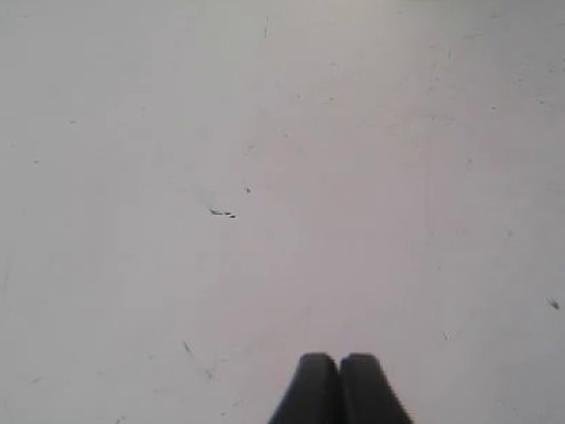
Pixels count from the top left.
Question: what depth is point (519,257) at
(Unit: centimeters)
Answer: 25.5 centimeters

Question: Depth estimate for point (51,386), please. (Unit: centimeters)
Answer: 27.2 centimeters

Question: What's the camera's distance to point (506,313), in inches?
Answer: 9.5 inches

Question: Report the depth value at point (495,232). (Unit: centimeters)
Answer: 26.6 centimeters

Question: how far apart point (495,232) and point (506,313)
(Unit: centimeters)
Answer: 3.8 centimeters

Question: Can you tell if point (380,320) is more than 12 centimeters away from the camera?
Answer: yes

